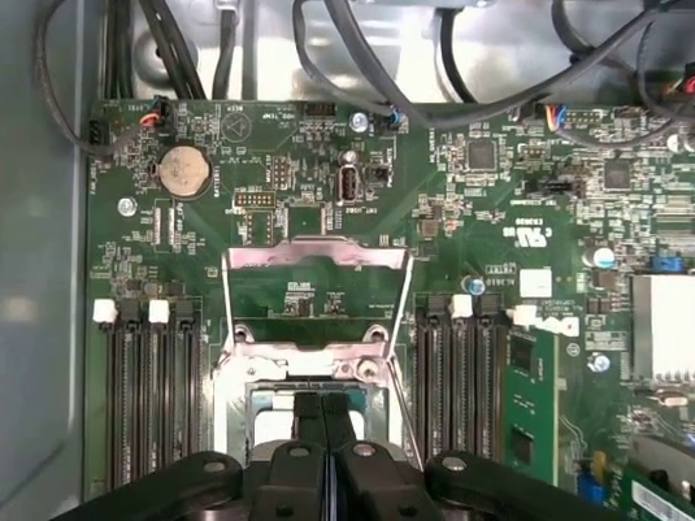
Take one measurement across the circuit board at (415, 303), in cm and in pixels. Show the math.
True span ~ 22.5 cm
Endpoints: (87, 296), (632, 309)
Apparent span = sqrt((632 - 87)**2 + (309 - 296)**2) = 545 px
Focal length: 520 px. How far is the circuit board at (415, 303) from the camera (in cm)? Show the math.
Distance = focal length * true span / apparent span = 520 * 22.5 / 545 = 21.5 cm
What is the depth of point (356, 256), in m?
0.21
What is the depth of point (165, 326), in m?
0.20
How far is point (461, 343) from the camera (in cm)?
20.8
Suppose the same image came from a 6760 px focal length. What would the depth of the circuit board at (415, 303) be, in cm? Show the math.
Distance = focal length * true span / apparent span = 6760 * 22.5 / 545 = 279.1 cm
